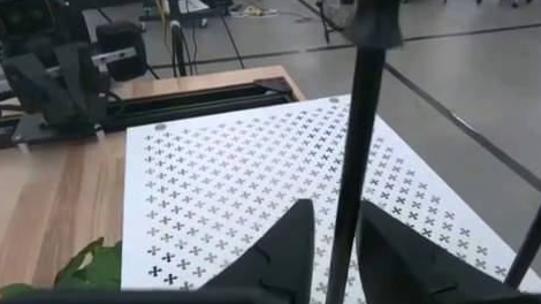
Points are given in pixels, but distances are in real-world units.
Going straight from the spot at pixel (x=368, y=45) to the spot at pixel (x=493, y=169) covers 2.00 meters.
The scene depth at the spot at pixel (x=493, y=169) is 1.75 meters.
From where the picture was taken, the spot at pixel (x=267, y=209) is about 0.26 meters away.
The depth of the spot at pixel (x=511, y=209) is 1.54 meters.
Relative to the camera, the spot at pixel (x=368, y=45) sits at a depth of 0.07 meters.
Looking at the spot at pixel (x=222, y=40) and the spot at pixel (x=424, y=226), what sits nearer the lens is the spot at pixel (x=424, y=226).
The scene depth at the spot at pixel (x=132, y=206) is 0.27 meters.
